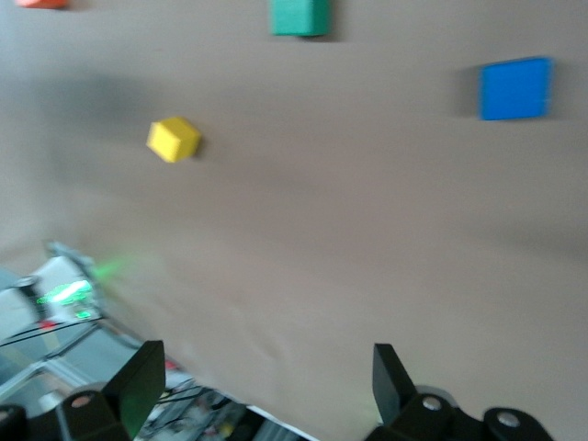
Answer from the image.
fingertip-to-green cube seen at 292,17 distance: 0.354 m.
fingertip-to-block seen at 513,86 distance: 0.315 m.
